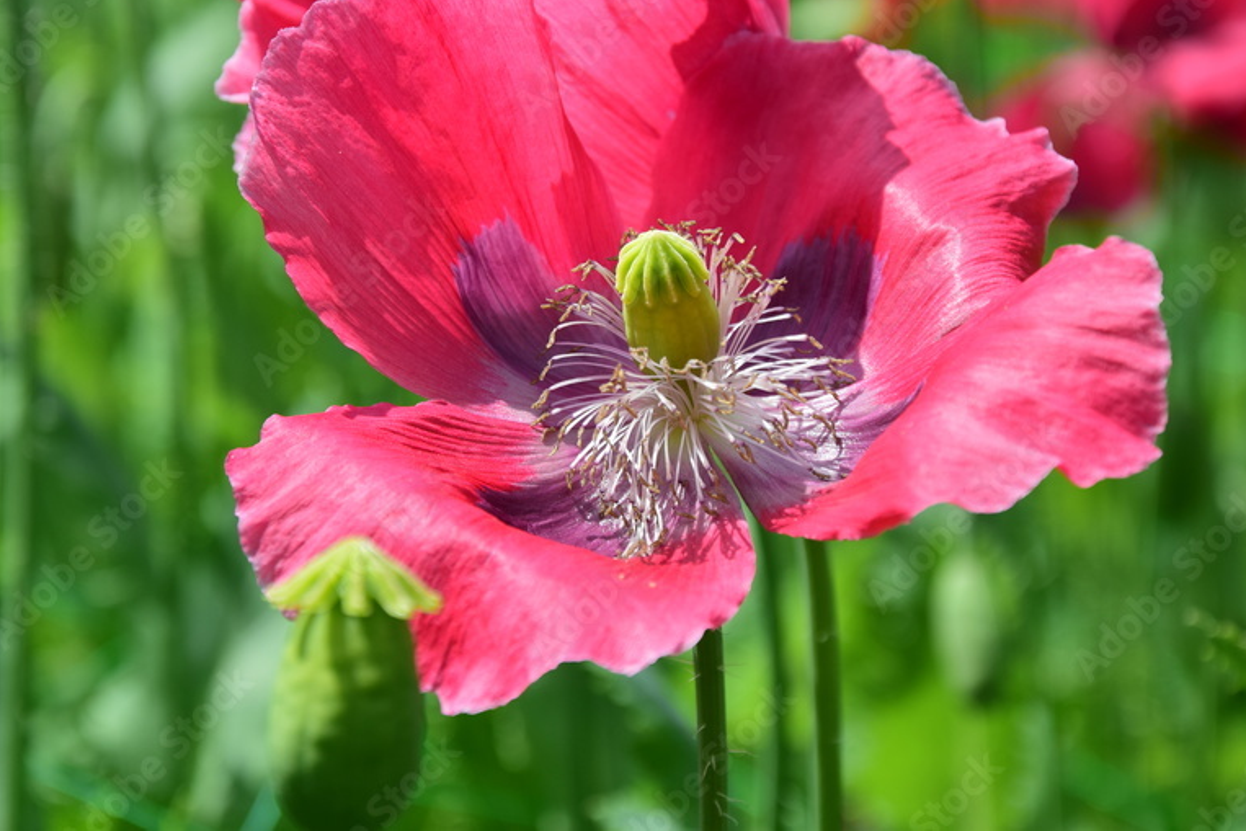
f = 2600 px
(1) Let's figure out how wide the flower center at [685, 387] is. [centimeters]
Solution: 3.5 centimeters
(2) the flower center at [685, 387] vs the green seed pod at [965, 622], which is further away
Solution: The green seed pod
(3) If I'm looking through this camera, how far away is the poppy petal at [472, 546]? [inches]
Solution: 11.0 inches
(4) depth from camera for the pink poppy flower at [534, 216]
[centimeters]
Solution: 31.6 centimeters
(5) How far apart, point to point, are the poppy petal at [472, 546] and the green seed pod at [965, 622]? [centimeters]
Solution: 19.7 centimeters
